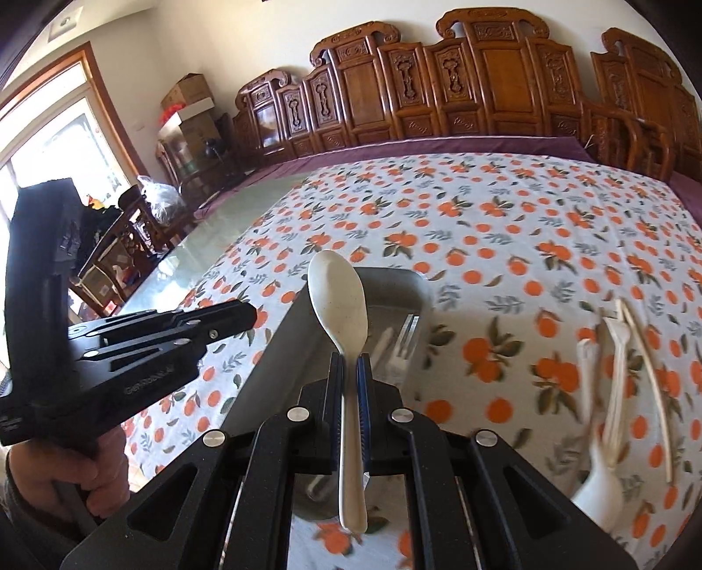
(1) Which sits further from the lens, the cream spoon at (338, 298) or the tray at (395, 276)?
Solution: tray
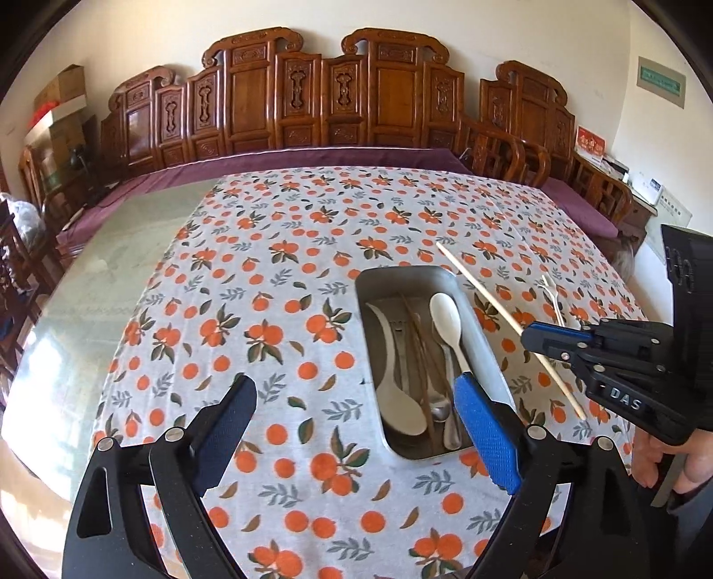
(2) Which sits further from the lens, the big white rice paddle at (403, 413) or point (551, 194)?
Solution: point (551, 194)
